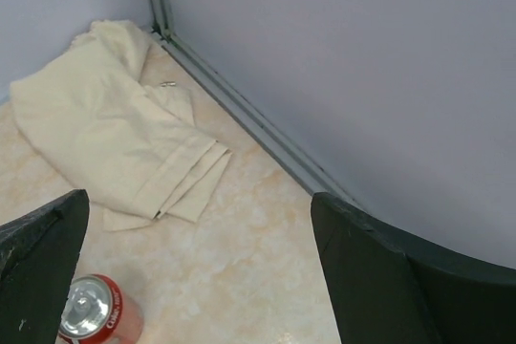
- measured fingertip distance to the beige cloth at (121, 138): 38.9 cm
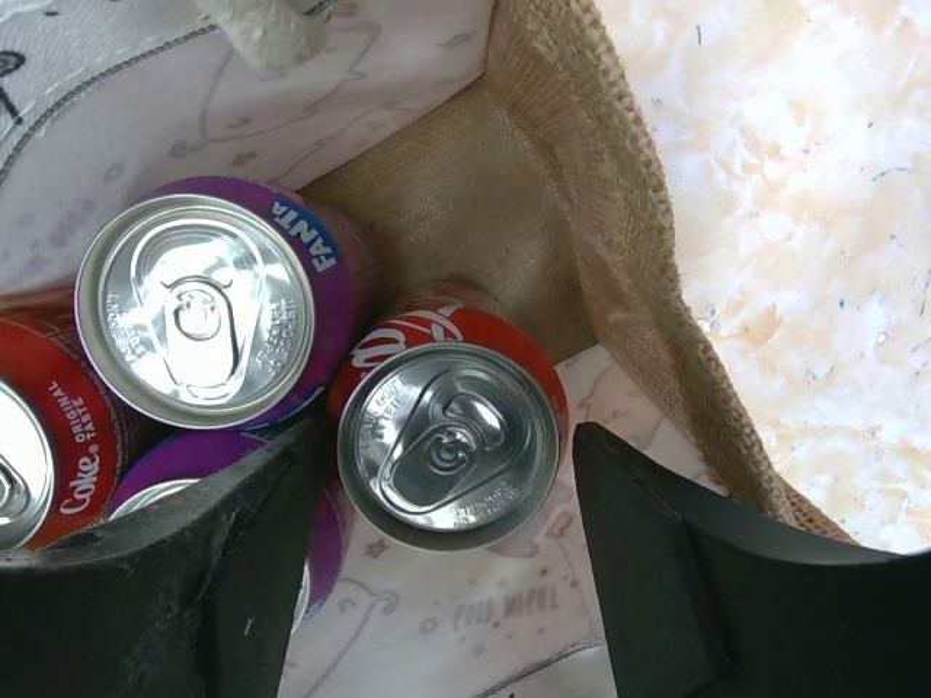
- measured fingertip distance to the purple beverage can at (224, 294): 6.4 cm
